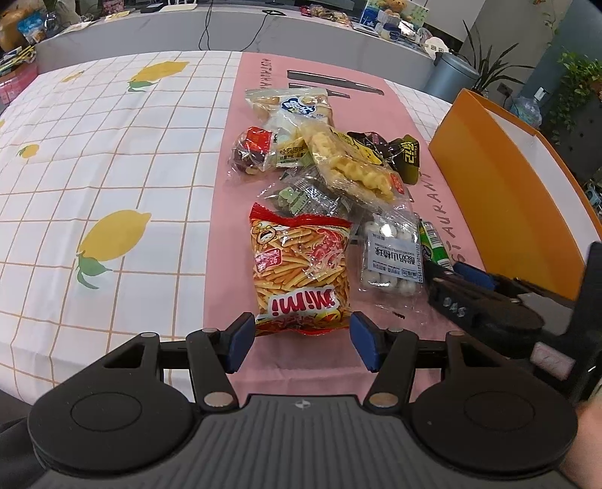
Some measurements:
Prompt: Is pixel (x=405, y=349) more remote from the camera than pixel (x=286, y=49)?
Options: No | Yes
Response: No

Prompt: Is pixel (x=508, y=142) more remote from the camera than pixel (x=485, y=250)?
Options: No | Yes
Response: No

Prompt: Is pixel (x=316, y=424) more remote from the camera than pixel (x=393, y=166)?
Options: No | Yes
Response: No

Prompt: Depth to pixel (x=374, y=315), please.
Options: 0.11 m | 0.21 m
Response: 0.21 m

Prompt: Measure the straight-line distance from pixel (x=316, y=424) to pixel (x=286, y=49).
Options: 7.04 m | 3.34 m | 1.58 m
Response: 1.58 m

